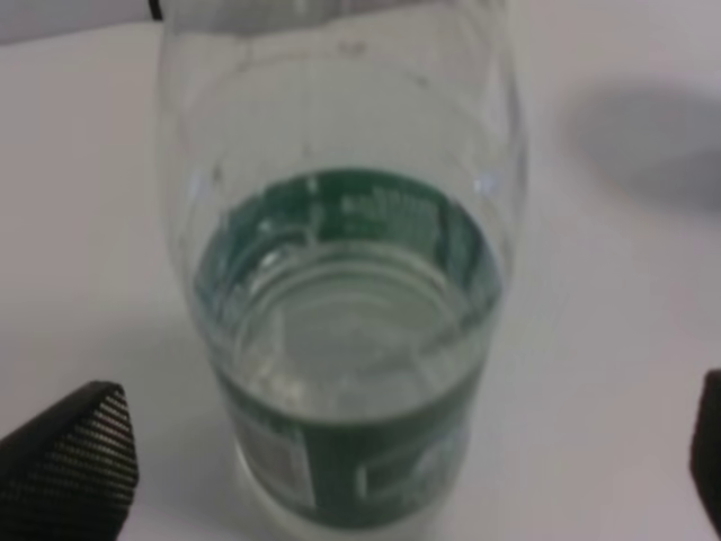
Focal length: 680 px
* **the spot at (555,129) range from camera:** 24.2 centimetres.
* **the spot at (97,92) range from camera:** 24.1 centimetres.
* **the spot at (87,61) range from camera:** 25.8 centimetres.
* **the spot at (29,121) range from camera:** 22.5 centimetres.
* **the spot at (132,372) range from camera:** 15.7 centimetres.
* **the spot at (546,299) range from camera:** 18.3 centimetres.
